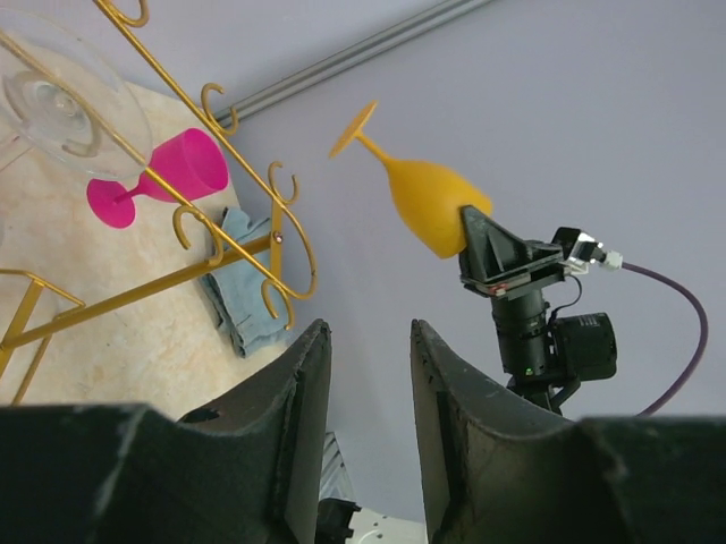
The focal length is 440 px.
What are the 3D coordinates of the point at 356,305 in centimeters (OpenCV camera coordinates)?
(-2.5, 6.8, 91.8)

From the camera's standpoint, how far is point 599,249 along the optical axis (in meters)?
0.49

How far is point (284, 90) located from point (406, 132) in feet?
0.88

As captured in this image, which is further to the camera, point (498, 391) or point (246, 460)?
point (498, 391)

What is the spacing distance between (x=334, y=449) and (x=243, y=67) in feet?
2.59

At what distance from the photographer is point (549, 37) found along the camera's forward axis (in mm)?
772

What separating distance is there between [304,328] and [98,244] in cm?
47.4

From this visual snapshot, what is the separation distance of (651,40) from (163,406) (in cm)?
94.8

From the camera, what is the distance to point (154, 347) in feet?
1.98

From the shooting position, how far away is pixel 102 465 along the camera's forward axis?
0.03 metres

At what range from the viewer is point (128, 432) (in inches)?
1.31

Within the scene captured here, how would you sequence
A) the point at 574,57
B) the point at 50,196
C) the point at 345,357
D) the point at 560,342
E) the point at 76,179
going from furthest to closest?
1. the point at 345,357
2. the point at 574,57
3. the point at 76,179
4. the point at 50,196
5. the point at 560,342

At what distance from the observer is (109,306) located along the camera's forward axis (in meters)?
0.36

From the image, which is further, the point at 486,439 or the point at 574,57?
the point at 574,57

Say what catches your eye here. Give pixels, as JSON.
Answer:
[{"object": "gold wine glass rack", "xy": [273, 243]}, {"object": "pink glass", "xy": [171, 170]}, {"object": "clear glass", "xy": [74, 102]}]

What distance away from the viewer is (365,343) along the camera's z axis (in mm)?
923

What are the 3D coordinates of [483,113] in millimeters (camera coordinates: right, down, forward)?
(213, -294, 816)

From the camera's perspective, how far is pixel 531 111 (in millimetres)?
794
